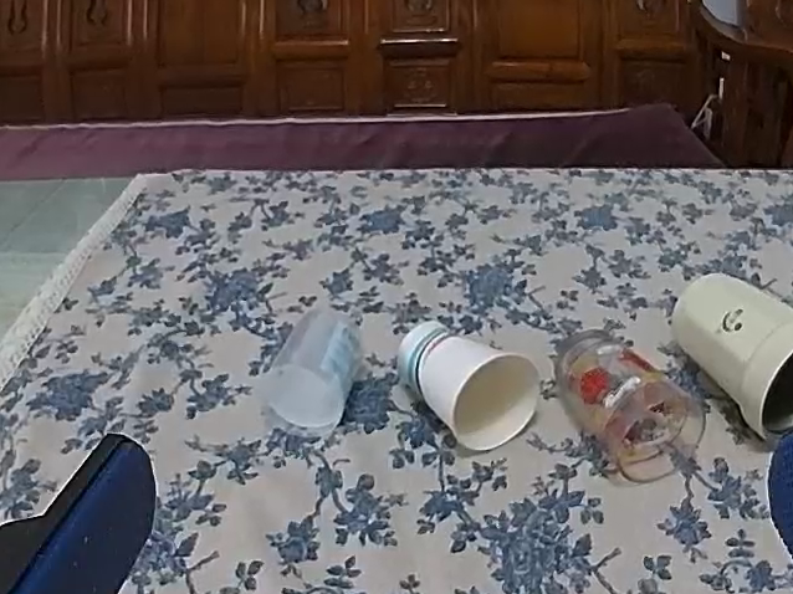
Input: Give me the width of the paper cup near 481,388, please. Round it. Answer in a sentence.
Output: I'd estimate 0.06 metres.
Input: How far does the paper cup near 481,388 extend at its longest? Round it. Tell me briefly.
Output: Looks like 0.10 metres.
